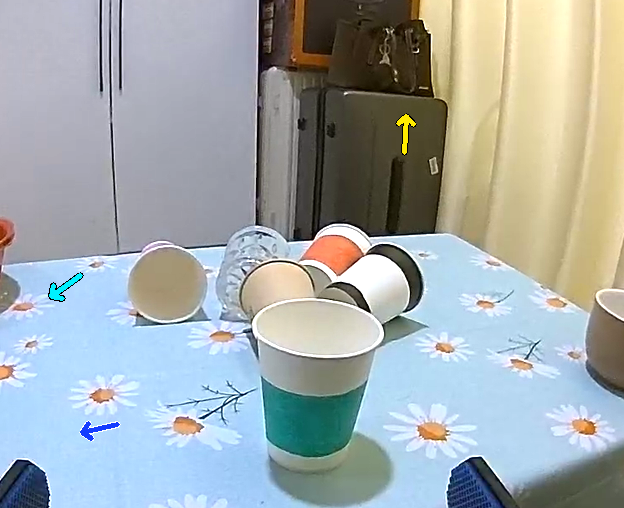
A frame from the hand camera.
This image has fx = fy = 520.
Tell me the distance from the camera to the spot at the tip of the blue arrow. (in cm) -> 31.3 centimeters
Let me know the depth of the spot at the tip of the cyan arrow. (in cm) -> 51.6 centimeters
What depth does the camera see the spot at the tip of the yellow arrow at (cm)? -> 141.1 centimeters
